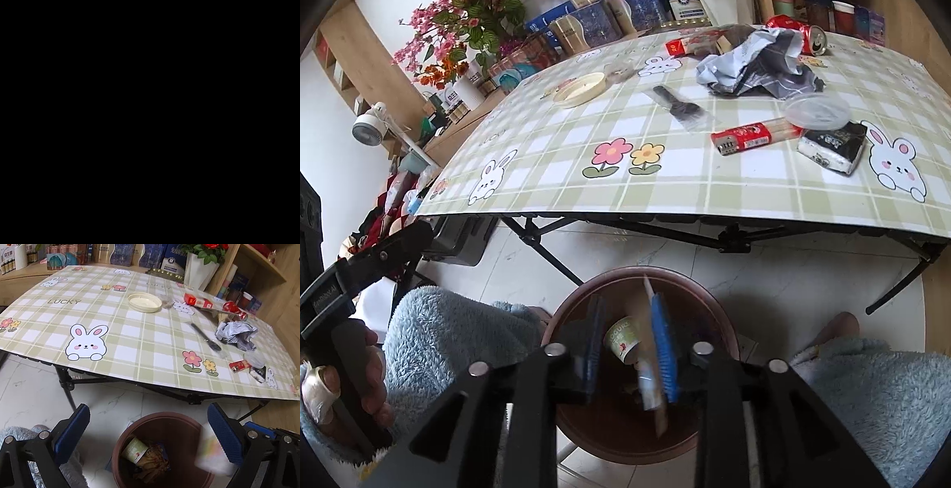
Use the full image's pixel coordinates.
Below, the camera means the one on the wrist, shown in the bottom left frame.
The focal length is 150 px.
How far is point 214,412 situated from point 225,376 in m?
0.20

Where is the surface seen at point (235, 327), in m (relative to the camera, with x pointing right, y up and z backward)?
(0.231, 0.100, -0.333)

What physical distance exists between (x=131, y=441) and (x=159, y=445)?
0.12 m

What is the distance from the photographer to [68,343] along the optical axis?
22.2 centimetres

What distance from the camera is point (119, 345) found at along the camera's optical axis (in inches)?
9.77

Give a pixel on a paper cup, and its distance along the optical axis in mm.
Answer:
[135, 448], 406 mm

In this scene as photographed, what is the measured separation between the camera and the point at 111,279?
436 millimetres

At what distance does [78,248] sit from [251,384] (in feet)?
2.89

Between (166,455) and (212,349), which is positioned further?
(166,455)

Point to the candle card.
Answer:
(211, 453)

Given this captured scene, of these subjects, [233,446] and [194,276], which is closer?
[233,446]

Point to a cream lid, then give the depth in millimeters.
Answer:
(145, 302), 369 millimeters

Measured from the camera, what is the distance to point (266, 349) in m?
0.43

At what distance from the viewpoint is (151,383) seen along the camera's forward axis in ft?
0.71

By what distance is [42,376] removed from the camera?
0.65 metres

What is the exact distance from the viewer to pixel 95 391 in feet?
2.28

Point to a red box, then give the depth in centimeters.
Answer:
[197,300], 41.6 centimeters

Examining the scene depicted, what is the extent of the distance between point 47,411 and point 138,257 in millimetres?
968

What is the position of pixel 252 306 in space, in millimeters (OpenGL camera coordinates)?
(691, 392, -741)

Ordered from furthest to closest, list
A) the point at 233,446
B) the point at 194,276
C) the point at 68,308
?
1. the point at 194,276
2. the point at 68,308
3. the point at 233,446

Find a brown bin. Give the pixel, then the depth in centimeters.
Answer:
(162, 463), 41.7 centimeters

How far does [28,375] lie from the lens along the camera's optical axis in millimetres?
614

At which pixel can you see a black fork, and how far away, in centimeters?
(205, 337), 33.4 centimeters
